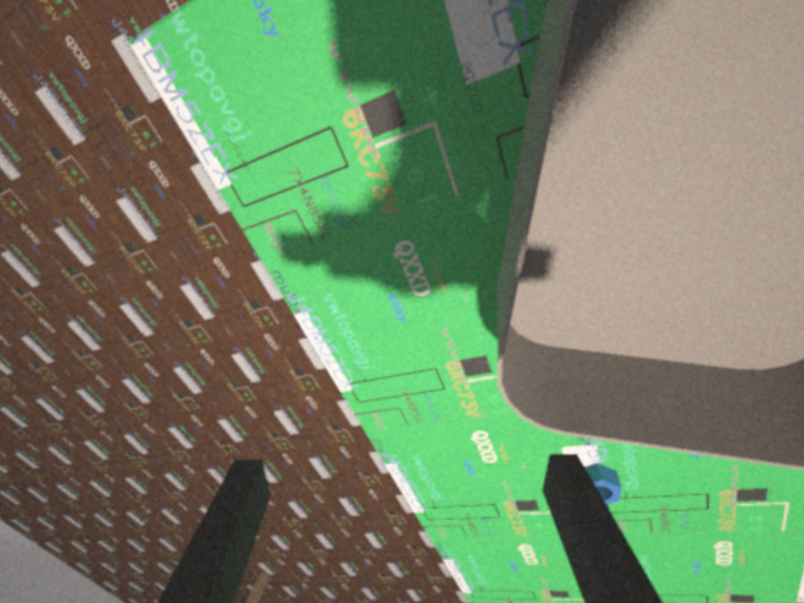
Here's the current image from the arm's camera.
how far is the nut located at (606, 478) off the gripper centerline, left or right? Measure in cm. A rough figure will do. 16 centimetres right, approximately.
Would the gripper still be short of the bin located at (694, 223) after advancing 8 centimetres in the direction it points? yes
In this wrist-cam shot, should you move up or down to point straight at the nut located at (606, 478)? Go down to aim at the nut located at (606, 478).
How far left/right must the TCP travel to sit in line with the bin located at (694, 223)? Measure in cm. A rough figure will do. Should be 16 centimetres right.
remaining fingertip advance to the nut located at (606, 478)? Measure in cm. A rough figure will do. 15 centimetres forward.
L/R offset to the spot at pixel (642, 458) from the tips? Measure in cm. A rough figure will do. It's 19 centimetres right.
